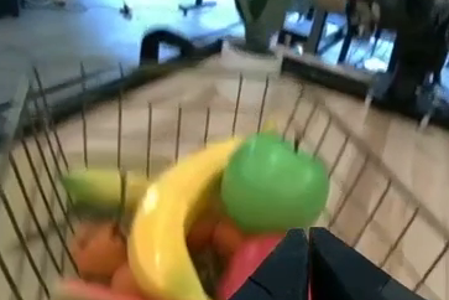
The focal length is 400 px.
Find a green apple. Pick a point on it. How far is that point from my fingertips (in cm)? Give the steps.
Where the fingertips would meet: at (306, 246), depth: about 11.0 cm
Green apple: at (275, 182), depth: about 27.3 cm
Ahead = object depth - fingertip depth = 27.3 - 11.0 = 16.3 cm
Right of the fingertips: about -0.6 cm
Down from the fingertips: about -1.5 cm
Straight-line distance = sqrt(ahead^2 + right^2 + down^2) = sqrt(16.3^2 + (-0.6)^2 + (-1.5)^2) = 16.4 cm
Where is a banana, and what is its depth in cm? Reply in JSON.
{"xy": [173, 233], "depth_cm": 24.7}
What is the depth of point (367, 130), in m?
0.619
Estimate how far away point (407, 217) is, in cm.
44.5
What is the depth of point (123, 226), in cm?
29.8
